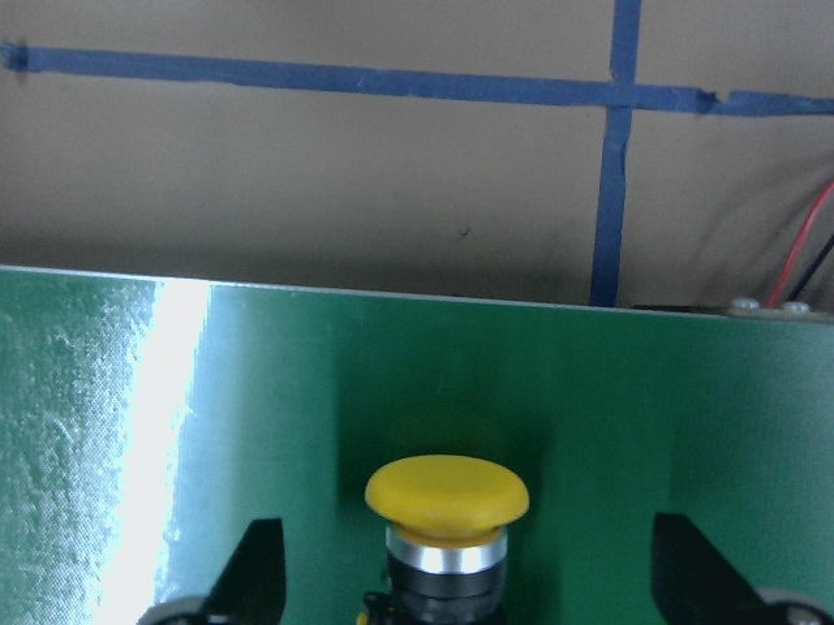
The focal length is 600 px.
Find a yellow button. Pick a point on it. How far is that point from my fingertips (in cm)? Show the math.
Where the fingertips would meet: pixel (465, 534), depth: about 16.0 cm
Yellow button: pixel (441, 498), depth: about 14.2 cm
Forward = object depth - fingertip depth = 14.2 - 16.0 = -1.8 cm
Right of the fingertips: about -0.7 cm
Down from the fingertips: about -1.5 cm
Distance = sqrt(forward^2 + right^2 + down^2) = sqrt((-1.8)^2 + (-0.7)^2 + (-1.5)^2) = 2.4 cm
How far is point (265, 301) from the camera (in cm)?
16.5
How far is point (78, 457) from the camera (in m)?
0.167
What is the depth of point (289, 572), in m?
0.166
